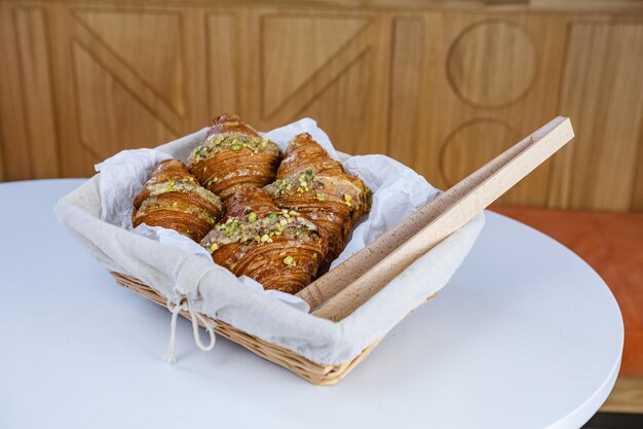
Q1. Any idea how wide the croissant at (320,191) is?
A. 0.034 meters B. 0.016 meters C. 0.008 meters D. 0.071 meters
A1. D

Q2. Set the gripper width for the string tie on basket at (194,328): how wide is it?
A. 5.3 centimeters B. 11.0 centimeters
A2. A

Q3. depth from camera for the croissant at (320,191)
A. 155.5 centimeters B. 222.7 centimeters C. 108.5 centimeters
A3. C

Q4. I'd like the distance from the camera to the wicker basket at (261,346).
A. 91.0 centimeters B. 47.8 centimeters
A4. A

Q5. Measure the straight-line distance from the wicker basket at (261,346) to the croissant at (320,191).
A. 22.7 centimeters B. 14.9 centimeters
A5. A

